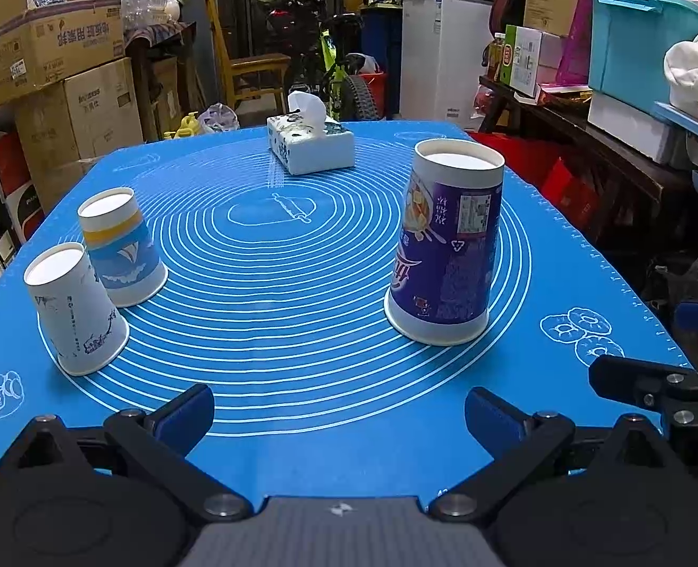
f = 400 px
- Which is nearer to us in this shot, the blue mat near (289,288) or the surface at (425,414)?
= surface at (425,414)
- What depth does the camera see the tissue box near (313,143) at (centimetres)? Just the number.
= 47
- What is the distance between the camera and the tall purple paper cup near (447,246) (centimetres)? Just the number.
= 23
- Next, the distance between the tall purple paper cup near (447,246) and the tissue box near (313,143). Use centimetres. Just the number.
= 31
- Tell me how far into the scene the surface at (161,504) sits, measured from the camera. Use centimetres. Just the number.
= 5
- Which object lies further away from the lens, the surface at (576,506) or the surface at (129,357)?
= surface at (129,357)
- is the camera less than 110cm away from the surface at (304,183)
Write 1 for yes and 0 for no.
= 1
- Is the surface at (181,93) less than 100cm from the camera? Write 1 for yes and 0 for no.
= 0
